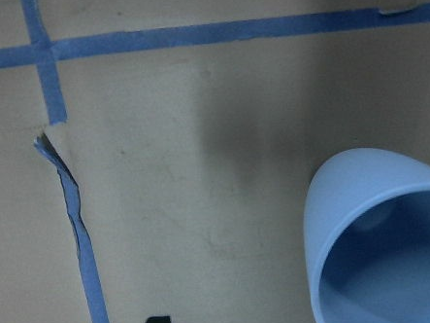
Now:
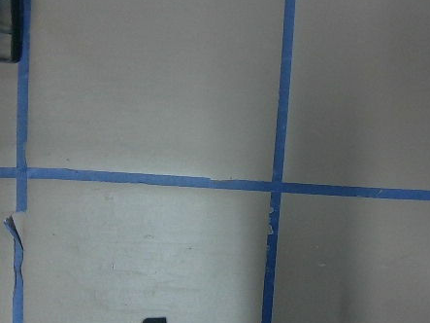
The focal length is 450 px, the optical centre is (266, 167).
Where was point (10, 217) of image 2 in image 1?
[42, 135]
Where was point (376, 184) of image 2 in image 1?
out of view
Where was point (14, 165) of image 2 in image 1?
[25, 42]
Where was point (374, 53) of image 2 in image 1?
out of view
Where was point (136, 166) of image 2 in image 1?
[245, 7]
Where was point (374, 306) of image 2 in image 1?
out of view
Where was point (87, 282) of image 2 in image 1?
[194, 221]
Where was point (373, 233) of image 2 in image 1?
out of view
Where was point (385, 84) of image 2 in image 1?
out of view
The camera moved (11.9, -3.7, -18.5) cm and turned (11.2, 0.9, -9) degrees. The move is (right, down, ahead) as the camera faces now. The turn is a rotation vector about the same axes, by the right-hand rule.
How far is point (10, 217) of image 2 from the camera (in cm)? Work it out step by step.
In image 1: (42, 135)
Lens distortion: small
With the camera's turn undone = (42, 135) rotated by (-11.2, -0.9, 9) degrees = (35, 187)
Disparity in y = 187 − 217 = -30 px
Pixels from centre = 187 − 167 = 20 px
Depth = (focal length × move down − pixels from centre × move ahead) ÷ disparity = (450 × (-3.7) − 20 × (-18.5)) ÷ (-30) = (-1665 − (-370)) ÷ (-30) = -1295 ÷ (-30) = 43.2 cm
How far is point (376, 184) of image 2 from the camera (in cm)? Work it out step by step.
In image 1: out of view, so can't triangulate
Depth ≈ 44.1 cm
